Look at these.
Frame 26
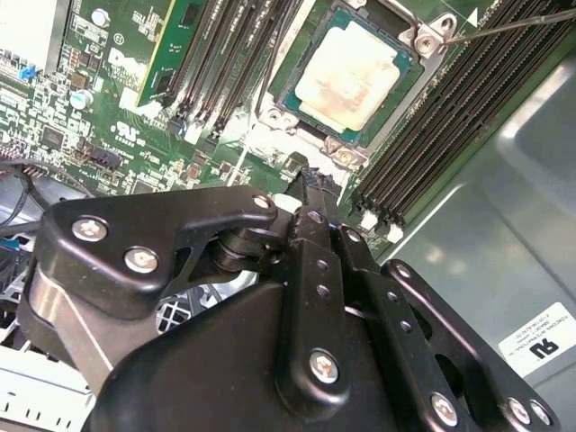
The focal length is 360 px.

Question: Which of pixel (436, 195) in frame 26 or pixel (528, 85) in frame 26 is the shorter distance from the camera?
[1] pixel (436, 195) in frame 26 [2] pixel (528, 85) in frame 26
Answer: [2]

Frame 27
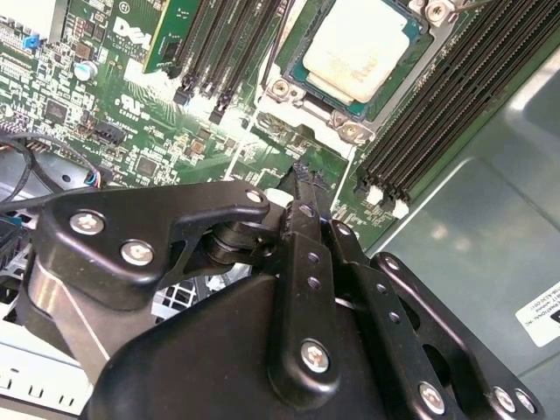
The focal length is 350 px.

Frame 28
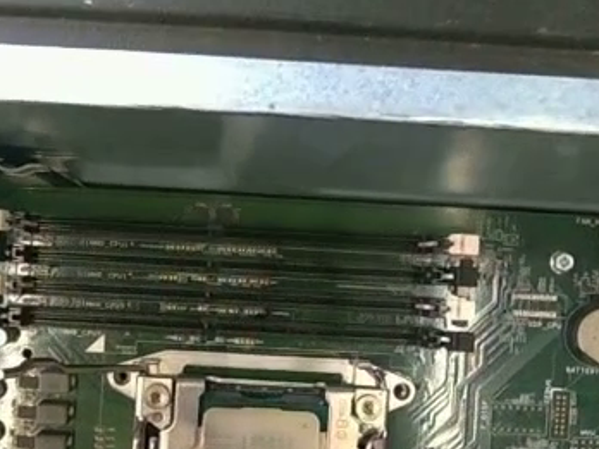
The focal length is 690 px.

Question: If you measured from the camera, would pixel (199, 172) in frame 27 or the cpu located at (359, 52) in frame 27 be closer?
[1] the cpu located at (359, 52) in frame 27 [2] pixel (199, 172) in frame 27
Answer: [1]

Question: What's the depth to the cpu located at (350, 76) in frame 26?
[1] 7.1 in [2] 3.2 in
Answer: [1]

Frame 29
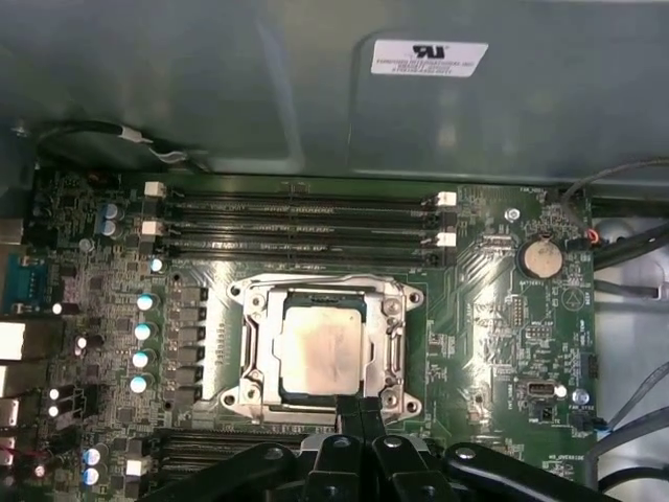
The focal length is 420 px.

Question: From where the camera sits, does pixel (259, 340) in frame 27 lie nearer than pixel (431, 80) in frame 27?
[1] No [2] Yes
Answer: [2]

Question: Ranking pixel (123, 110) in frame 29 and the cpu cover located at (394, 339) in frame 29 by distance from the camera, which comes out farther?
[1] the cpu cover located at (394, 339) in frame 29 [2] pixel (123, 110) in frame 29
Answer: [1]

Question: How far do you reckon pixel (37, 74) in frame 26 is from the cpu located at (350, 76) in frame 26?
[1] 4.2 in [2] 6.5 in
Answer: [2]

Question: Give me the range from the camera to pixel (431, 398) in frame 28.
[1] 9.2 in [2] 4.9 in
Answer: [1]

